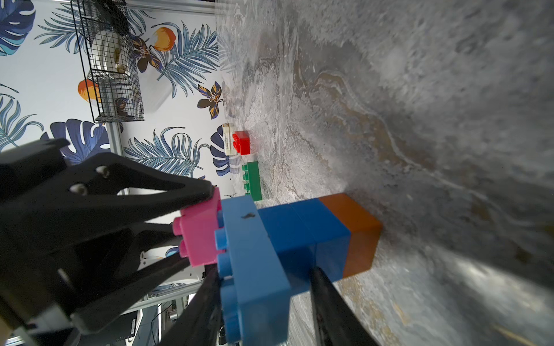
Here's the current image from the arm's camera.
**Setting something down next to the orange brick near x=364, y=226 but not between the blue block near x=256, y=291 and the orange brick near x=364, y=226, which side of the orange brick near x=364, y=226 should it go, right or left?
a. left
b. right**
b

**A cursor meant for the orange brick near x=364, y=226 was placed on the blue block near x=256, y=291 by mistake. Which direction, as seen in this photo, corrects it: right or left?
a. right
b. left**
a

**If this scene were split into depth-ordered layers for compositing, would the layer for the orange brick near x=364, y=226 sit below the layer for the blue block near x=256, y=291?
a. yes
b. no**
a

